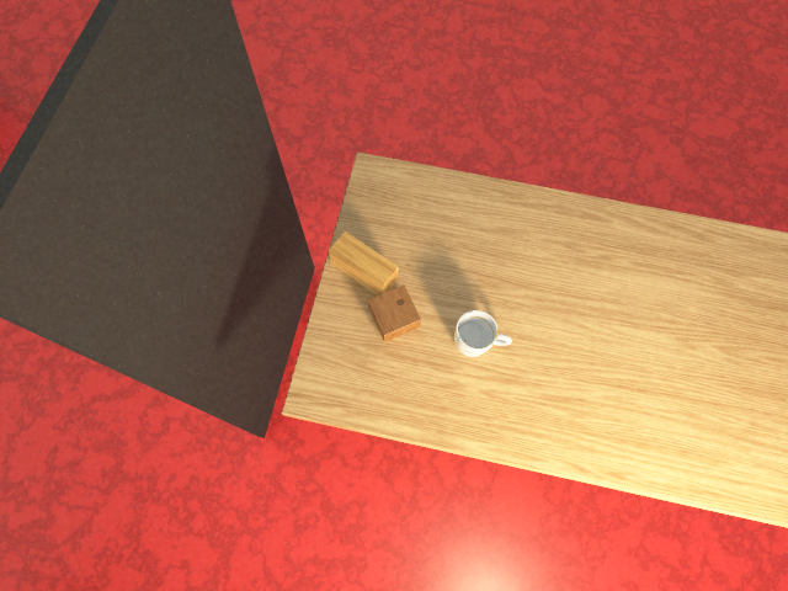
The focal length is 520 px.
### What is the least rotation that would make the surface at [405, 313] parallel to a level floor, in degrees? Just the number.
0

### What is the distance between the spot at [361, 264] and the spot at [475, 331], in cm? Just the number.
24.4

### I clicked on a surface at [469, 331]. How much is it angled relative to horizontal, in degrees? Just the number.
1

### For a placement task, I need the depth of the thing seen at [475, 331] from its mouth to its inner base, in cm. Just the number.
5.4

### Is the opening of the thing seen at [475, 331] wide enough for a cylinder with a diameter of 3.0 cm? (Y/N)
Y

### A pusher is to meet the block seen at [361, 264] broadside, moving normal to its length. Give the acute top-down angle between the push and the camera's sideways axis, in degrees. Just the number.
56

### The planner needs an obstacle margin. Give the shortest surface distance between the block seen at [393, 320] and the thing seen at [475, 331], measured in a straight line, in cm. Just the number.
6.3

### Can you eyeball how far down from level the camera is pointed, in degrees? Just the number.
69

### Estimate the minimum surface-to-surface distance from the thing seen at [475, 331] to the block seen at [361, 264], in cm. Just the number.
14.4

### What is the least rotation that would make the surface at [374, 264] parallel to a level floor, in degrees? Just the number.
0

